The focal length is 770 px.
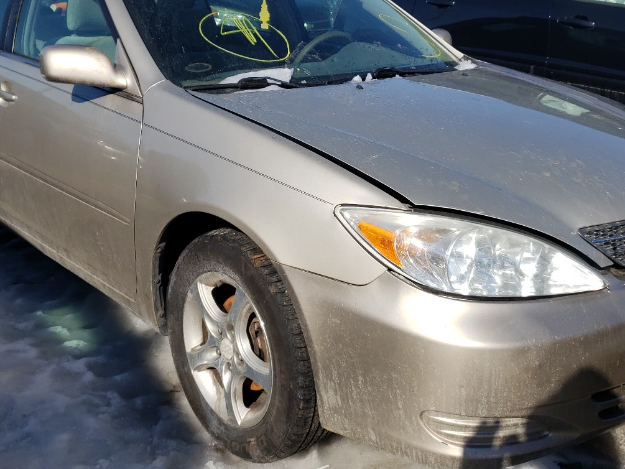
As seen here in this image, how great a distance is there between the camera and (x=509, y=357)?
1844mm

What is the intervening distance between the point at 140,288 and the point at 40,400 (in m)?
0.55

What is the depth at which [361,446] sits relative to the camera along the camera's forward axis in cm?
256

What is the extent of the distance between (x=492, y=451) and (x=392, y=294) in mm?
472

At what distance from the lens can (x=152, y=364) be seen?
303cm

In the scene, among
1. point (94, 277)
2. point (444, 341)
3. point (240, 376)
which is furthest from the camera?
point (94, 277)

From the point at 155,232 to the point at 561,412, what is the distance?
1.34 metres

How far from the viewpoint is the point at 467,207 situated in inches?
76.9

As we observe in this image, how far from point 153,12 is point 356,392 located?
1612 millimetres

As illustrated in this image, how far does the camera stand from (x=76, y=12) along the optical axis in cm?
303

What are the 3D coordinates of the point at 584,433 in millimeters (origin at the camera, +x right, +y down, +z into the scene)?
(716, 521, 2034)

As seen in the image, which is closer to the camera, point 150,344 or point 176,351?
point 176,351

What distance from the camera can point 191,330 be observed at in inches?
99.1

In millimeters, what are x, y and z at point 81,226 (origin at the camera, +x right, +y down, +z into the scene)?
(-873, -31, 2917)

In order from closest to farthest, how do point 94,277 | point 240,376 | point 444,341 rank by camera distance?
1. point 444,341
2. point 240,376
3. point 94,277

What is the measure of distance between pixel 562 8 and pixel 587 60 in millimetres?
384

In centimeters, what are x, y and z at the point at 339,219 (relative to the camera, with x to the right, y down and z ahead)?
(7, -4, 196)

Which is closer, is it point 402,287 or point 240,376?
point 402,287

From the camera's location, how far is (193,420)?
2.67 m

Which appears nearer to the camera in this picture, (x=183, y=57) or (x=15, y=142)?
(x=183, y=57)

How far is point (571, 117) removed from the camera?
271 centimetres

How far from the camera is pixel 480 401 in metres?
1.89

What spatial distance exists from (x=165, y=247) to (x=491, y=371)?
3.86 ft
